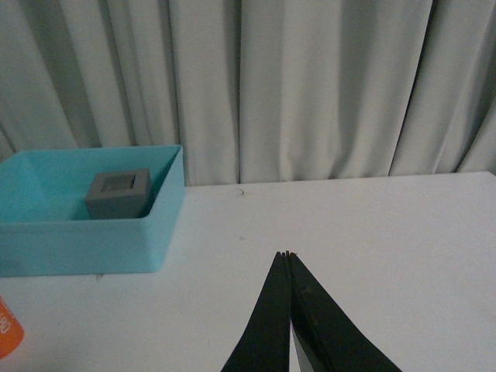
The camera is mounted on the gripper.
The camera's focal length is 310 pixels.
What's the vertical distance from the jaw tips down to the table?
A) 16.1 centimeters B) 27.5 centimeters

B

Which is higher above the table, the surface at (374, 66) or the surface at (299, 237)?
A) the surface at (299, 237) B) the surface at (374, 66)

B

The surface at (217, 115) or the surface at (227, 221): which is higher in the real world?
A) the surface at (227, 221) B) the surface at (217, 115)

B

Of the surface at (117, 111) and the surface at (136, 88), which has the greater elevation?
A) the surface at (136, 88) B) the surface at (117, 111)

A

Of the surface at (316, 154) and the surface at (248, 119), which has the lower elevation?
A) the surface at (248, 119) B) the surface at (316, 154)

B

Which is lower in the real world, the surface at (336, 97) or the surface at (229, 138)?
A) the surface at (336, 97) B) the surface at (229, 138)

B

